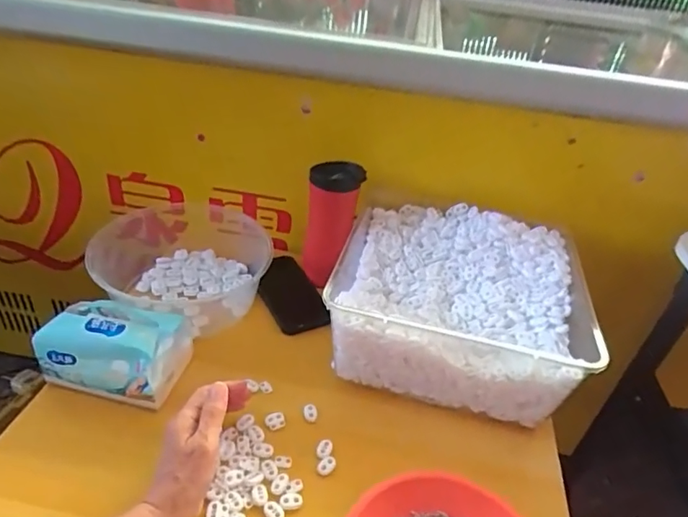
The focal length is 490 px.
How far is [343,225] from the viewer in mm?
745

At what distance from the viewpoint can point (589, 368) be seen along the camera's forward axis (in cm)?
49.6

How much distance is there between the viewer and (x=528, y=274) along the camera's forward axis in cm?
64.9

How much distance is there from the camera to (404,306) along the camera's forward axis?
644 mm

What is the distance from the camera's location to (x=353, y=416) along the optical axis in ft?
1.920

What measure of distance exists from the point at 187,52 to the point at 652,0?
5.611 feet

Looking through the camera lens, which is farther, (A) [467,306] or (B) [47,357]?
(A) [467,306]

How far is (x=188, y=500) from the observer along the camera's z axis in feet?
1.414

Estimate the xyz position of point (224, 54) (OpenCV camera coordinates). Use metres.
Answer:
(-0.168, -0.286, 0.695)

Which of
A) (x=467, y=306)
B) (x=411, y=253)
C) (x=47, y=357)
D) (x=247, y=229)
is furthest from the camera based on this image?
(x=247, y=229)

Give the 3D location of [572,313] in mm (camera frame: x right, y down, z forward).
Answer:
(279, 66, 602)

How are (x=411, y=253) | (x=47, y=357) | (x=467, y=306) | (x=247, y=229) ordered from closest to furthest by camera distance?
(x=47, y=357) < (x=467, y=306) < (x=411, y=253) < (x=247, y=229)

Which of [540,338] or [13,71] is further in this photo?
[13,71]

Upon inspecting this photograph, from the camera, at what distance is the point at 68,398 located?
0.566 meters

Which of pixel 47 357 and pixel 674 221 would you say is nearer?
pixel 47 357

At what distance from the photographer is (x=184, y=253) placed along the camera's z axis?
0.774 meters

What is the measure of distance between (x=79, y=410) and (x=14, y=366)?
0.823 metres

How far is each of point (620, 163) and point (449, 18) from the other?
1043mm

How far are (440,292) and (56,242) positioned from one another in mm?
727

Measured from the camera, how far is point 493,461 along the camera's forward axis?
546 millimetres

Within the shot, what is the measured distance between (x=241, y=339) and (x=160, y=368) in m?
0.134

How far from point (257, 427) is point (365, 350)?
149 millimetres

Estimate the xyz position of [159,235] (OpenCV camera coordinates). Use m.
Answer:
(-0.330, -0.041, 0.885)
